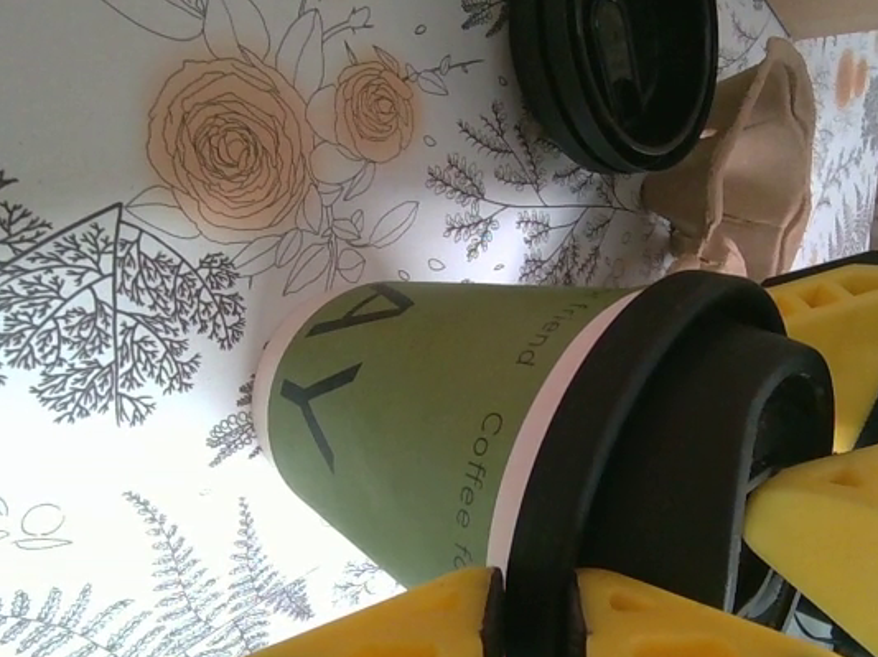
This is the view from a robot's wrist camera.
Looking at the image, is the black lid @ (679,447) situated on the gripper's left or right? right
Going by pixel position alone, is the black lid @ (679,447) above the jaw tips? yes
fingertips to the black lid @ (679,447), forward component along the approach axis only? 6 mm
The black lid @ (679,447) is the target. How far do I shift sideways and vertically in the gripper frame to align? right 20 mm and up 22 mm
